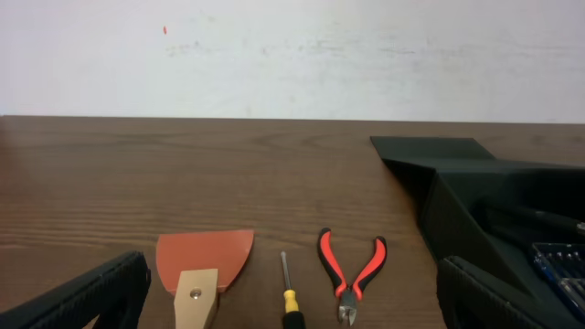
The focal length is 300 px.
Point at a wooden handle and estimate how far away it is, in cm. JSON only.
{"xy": [196, 295], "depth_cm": 25.7}
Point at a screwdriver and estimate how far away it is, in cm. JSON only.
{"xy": [291, 310], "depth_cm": 25.0}
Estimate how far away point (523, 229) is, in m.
0.34
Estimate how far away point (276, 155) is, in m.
0.50
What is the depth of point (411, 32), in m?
0.59
